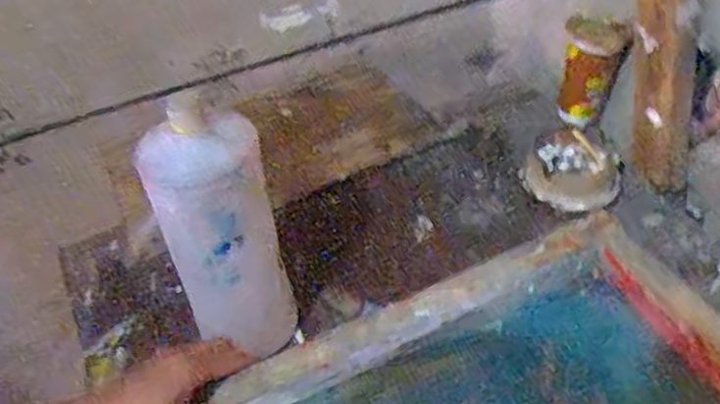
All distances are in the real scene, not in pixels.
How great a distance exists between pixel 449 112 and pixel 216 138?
389mm

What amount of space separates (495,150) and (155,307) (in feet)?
1.325

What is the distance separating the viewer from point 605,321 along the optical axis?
0.574 metres

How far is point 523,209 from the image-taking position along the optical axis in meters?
0.687

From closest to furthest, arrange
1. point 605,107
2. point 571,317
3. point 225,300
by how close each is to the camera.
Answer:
point 225,300 → point 571,317 → point 605,107

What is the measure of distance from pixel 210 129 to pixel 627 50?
48.1cm

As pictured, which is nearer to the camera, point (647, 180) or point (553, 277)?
point (553, 277)

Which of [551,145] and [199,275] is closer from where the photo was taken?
[199,275]

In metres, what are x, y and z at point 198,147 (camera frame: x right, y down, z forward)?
(-0.106, -0.036, 0.458)

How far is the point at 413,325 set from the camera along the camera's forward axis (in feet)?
1.838

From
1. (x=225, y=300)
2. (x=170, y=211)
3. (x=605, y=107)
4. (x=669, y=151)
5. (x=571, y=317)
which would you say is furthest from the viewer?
(x=605, y=107)

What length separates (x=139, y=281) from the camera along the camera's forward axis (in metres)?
0.667

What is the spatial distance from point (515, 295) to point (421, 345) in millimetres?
94

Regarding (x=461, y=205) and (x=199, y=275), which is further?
(x=461, y=205)

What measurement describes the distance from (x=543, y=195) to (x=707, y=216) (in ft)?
0.564

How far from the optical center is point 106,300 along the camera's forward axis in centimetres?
66.8

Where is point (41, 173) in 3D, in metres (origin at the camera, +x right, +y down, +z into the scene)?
(-0.393, -0.036, 0.862)

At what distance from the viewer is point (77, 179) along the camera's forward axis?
87.2cm

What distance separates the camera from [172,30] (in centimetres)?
97.0

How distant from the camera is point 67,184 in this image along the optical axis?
0.879 m

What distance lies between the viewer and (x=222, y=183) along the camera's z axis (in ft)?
1.481

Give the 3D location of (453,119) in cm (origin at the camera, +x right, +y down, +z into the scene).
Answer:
(10.6, -9.4, 79.2)

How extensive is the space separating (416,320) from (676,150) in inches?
13.08
